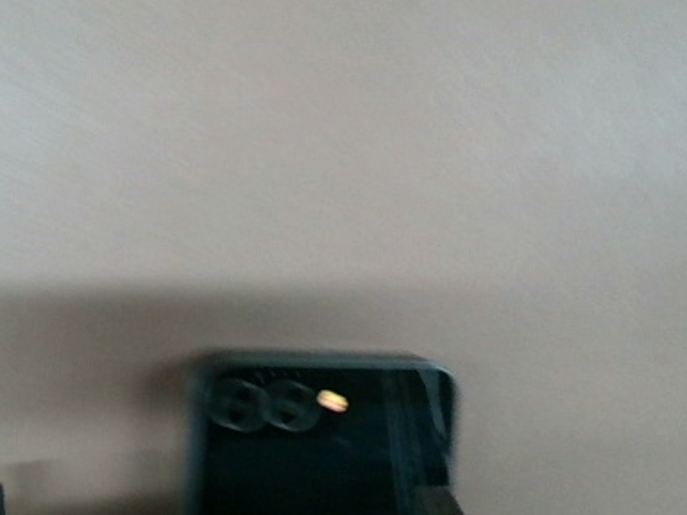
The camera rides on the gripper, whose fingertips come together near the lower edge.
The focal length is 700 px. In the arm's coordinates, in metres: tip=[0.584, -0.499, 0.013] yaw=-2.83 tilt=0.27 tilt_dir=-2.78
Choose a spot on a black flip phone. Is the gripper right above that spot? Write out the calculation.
Black flip phone: pixel (312, 503)
Spot straight below the gripper: (210, 502)
Gap right in the picture ≈ 0.024 m
Gap up in the picture ≈ -0.001 m
Picture right, in the arm's axes = (cos(yaw), sin(yaw)) = (cos(-2.83), sin(-2.83)) = (-0.952, -0.307)
Picture up, in the arm's axes = (-sin(yaw), cos(yaw)) = (0.307, -0.952)
Move = gap right × picture right + gap up × picture up = 0.024 × (-0.952, -0.307) + (-0.001) × (0.307, -0.952) = (-0.023, -0.006) m
New position = tip + move = (0.584, -0.499) + (-0.023, -0.006) = (0.561, -0.505) m
Length of the move = √((-0.023)² + (-0.006)²) = 0.024 m
Lined up (within 0.02 m)? 0.024 ≥ 0.02, so no
